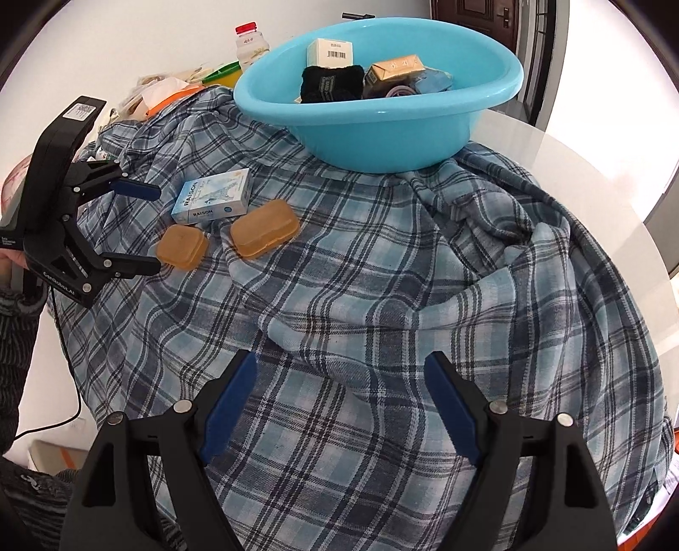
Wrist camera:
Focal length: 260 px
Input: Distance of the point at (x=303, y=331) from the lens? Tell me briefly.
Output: 18.4 cm or so.
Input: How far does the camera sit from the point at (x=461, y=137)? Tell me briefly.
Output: Roughly 20.3 cm.
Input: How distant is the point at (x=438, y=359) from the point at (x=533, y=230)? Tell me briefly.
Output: Estimated: 15.1 cm.
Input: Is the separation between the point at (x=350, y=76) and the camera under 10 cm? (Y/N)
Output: N
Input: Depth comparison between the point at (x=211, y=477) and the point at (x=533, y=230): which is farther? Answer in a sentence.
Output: The point at (x=533, y=230) is further.
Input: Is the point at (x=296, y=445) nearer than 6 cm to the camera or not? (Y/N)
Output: N
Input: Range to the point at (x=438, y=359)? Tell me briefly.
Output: Approximately 9.9 cm.
